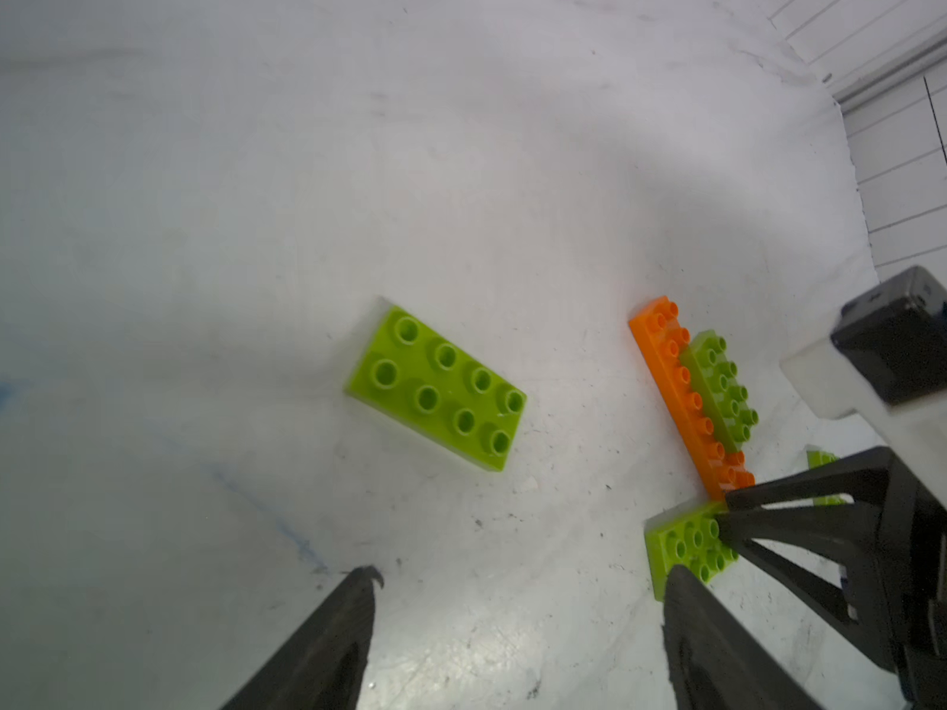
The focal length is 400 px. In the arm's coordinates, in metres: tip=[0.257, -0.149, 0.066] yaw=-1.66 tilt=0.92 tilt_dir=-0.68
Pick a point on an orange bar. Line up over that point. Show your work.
Orange bar: at (659, 333)
Going straight down, the gripper lands at: (409, 546)
Offset right in the image ≈ 0.139 m
Offset up in the image ≈ 0.092 m
Image right, in the arm's axes = (cos(yaw), sin(yaw)) = (cos(-1.66), sin(-1.66)) = (-0.089, -0.996)
Image up, in the arm's axes = (-sin(yaw), cos(yaw)) = (0.996, -0.089)
Move = offset right × image right + offset up × image up = 0.139 × (-0.089, -0.996) + 0.092 × (0.996, -0.089) = (0.079, -0.147) m
Goal = tip + move = (0.257, -0.149) + (0.079, -0.147) = (0.336, -0.296) m
Distance to move = √(0.079² + (-0.147)²) = 0.167 m
Lined up to begin with (within 0.02 m)? 0.167 ≥ 0.02, so no
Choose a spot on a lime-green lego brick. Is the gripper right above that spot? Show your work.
Lime-green lego brick: at (419, 378)
Going straight down, the gripper lands at: (409, 546)
Offset right in the image ≈ -0.005 m, after correcting for the viewing angle (in raw pixels, the point is right of the landing spot)
Offset up in the image ≈ 0.052 m
Image right, in the arm's axes = (cos(yaw), sin(yaw)) = (cos(-1.66), sin(-1.66)) = (-0.089, -0.996)
Image up, in the arm's axes = (-sin(yaw), cos(yaw)) = (0.996, -0.089)
Move = offset right × image right + offset up × image up = -0.005 × (-0.089, -0.996) + 0.052 × (0.996, -0.089) = (0.052, 0.000) m
Goal = tip + move = (0.257, -0.149) + (0.052, 0.000) = (0.309, -0.149) m
Distance to move = √(0.052² + 0.000²) = 0.052 m
Lined up (within 0.02 m)? 0.052 ≥ 0.02, so no
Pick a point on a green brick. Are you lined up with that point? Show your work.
Green brick: at (715, 383)
Going straight down, the gripper lands at: (409, 546)
Offset right in the image ≈ 0.172 m
Offset up in the image ≈ 0.067 m
Image right, in the arm's axes = (cos(yaw), sin(yaw)) = (cos(-1.66), sin(-1.66)) = (-0.089, -0.996)
Image up, in the arm's axes = (-sin(yaw), cos(yaw)) = (0.996, -0.089)
Move = offset right × image right + offset up × image up = 0.172 × (-0.089, -0.996) + 0.067 × (0.996, -0.089) = (0.051, -0.177) m
Goal = tip + move = (0.257, -0.149) + (0.051, -0.177) = (0.308, -0.326) m
Distance to move = √(0.051² + (-0.177)²) = 0.184 m
Lined up (within 0.02 m)? 0.184 ≥ 0.02, so no
